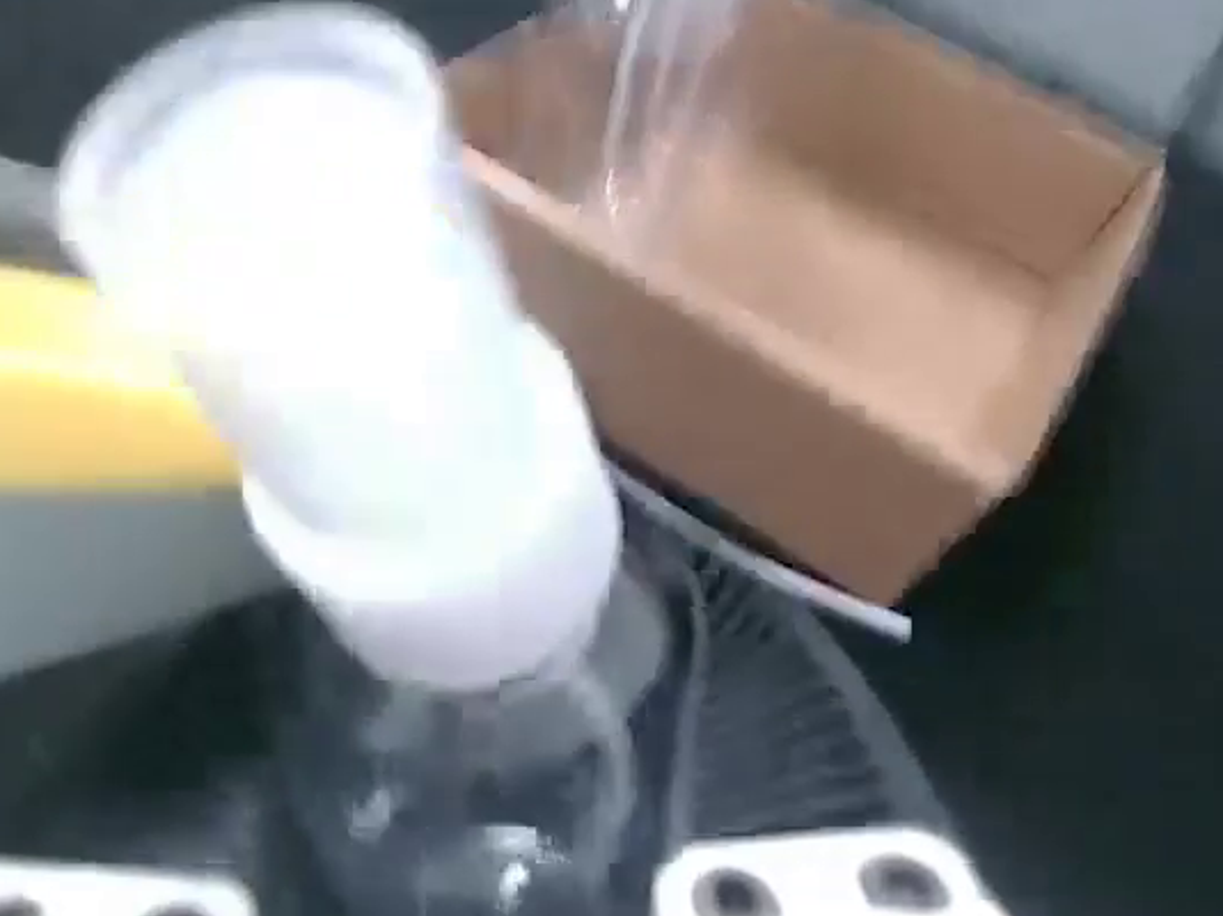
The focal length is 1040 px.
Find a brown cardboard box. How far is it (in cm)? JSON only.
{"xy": [853, 326], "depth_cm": 29.3}
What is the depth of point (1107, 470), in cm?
27.1
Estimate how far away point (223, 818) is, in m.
0.085
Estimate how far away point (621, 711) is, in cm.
10.2
